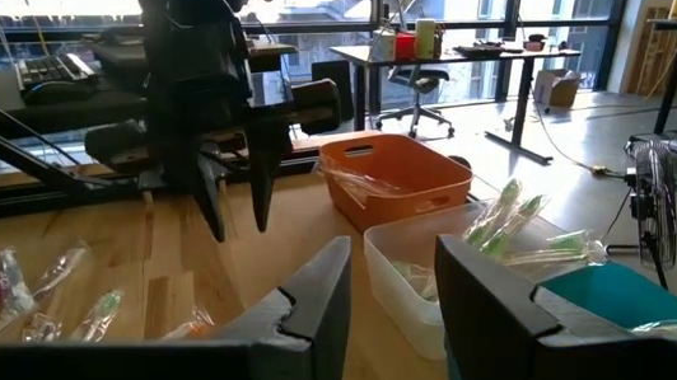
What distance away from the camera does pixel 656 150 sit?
5.321 ft

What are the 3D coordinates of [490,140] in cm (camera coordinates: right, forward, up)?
(127.6, 338.0, 41.7)

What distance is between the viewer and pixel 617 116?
395.1 cm

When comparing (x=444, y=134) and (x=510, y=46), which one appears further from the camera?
(x=444, y=134)

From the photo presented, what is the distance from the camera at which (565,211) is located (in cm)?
222.9

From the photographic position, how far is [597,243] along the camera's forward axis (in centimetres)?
35.0

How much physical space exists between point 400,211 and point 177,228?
0.968 feet

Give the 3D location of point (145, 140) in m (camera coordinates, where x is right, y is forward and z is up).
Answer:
(-0.141, 0.308, 0.037)

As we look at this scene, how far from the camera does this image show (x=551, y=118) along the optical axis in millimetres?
3885

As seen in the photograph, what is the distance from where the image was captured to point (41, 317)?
39.9cm

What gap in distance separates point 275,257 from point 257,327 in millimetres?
430

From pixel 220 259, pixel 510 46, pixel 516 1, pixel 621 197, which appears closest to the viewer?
pixel 220 259

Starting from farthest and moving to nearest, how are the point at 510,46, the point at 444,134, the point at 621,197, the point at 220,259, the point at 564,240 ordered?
the point at 444,134, the point at 510,46, the point at 621,197, the point at 220,259, the point at 564,240

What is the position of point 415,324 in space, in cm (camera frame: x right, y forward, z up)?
(6.3, 33.7, -11.0)

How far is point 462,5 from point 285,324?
4.34 m

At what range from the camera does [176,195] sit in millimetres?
636

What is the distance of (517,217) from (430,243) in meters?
0.09

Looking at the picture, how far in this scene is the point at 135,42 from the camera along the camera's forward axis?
1142mm

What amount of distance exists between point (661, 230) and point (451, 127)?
7.118 ft

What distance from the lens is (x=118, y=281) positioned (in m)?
0.45

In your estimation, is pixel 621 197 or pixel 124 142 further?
pixel 621 197

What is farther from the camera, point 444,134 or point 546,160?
point 444,134

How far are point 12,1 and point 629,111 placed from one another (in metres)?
5.49
